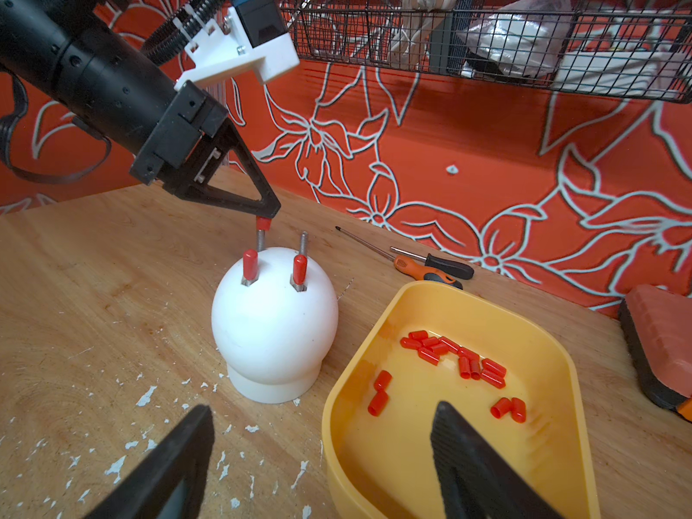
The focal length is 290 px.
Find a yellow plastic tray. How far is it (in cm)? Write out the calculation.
Position in the image: (379, 451)
Edges: (327, 400), (581, 400)
Span in pixels = 581 − 327 = 254 px
Physical span ≈ 20.5 cm
Distance from the camera = focal length × physical span ÷ span in pixels = 290 × 20.5 ÷ 254 = 23.4 cm
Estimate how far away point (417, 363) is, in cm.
32.8
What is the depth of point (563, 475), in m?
0.203
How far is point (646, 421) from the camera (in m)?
0.302
